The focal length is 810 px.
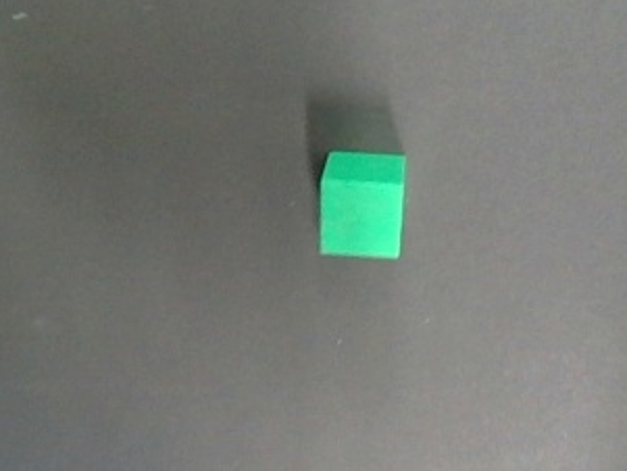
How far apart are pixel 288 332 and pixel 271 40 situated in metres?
0.149

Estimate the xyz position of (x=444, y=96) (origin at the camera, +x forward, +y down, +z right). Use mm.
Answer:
(357, -60, 57)

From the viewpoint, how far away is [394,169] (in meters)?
0.356

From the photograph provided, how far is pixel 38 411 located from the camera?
465 mm

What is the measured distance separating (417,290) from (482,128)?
8.8 cm

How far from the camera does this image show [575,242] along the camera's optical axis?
38.0 centimetres

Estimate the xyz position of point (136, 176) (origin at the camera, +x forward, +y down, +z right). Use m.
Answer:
(0.391, -0.027, -0.083)

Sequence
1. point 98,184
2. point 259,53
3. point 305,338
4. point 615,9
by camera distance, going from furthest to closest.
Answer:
point 305,338 → point 98,184 → point 259,53 → point 615,9

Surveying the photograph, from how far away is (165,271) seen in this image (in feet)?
1.357

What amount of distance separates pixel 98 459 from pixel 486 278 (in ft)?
0.835

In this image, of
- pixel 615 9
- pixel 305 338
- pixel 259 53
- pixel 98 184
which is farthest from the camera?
pixel 305 338

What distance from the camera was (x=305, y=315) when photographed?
41.5 centimetres

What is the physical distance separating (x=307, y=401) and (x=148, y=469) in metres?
0.113

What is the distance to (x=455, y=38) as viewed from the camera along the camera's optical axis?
1.134 ft

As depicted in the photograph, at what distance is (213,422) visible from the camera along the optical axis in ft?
1.489

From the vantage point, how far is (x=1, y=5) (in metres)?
0.363

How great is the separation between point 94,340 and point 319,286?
0.129 m

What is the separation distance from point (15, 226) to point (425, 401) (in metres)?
0.230

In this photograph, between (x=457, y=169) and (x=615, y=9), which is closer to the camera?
(x=615, y=9)

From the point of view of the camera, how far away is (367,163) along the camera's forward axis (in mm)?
363

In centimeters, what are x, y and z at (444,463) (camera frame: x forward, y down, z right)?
(44.9, 13.0, 7.5)

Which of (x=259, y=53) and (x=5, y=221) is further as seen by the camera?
(x=5, y=221)

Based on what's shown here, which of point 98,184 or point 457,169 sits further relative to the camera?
point 98,184
